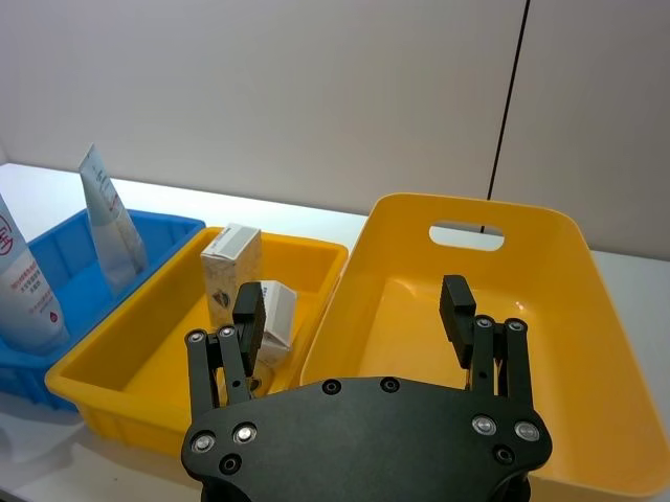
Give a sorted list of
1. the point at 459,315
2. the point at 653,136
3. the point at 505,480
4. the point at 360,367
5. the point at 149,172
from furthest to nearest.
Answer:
the point at 149,172 → the point at 653,136 → the point at 360,367 → the point at 459,315 → the point at 505,480

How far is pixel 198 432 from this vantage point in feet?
0.37

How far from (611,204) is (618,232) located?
1.84 inches

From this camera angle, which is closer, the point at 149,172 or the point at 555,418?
the point at 555,418

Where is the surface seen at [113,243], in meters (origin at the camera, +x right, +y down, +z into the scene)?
(-0.231, -0.008, 0.424)

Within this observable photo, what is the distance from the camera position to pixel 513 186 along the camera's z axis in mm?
551

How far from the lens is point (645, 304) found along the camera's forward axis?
1.564 ft

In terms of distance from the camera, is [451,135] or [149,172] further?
[149,172]

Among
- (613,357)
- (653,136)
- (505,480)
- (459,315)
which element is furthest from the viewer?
(653,136)

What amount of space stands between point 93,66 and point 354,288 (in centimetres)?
59.0

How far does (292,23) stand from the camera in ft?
1.74

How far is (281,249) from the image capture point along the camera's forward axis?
18.21 inches

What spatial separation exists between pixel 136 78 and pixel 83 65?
97 millimetres

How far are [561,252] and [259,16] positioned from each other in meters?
0.47

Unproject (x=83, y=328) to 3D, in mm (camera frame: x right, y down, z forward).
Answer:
(-215, 67, 346)

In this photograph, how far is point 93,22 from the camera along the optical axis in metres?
0.61

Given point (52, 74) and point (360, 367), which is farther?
point (52, 74)

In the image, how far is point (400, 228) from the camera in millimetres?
468

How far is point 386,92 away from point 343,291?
31.0cm

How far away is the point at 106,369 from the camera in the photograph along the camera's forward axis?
353mm

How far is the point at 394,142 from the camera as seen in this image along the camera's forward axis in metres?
0.57

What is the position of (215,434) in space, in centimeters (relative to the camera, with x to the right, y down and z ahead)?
(-3.3, 5.0, 11.2)

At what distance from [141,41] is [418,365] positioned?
1.973 ft
